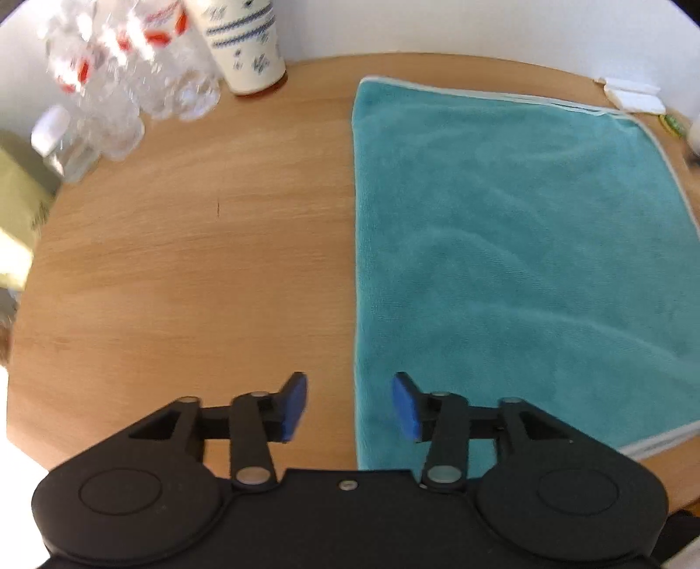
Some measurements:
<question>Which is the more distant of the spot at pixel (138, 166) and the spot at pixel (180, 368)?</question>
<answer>the spot at pixel (138, 166)</answer>
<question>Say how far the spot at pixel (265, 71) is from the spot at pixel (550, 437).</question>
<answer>374 mm</answer>
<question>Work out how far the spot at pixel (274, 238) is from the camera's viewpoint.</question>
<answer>232 mm</answer>
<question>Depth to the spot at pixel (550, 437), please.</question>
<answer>73 mm</answer>
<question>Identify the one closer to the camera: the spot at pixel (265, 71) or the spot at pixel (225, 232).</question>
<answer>the spot at pixel (225, 232)</answer>
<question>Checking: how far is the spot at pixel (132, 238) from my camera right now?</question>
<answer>252 mm</answer>
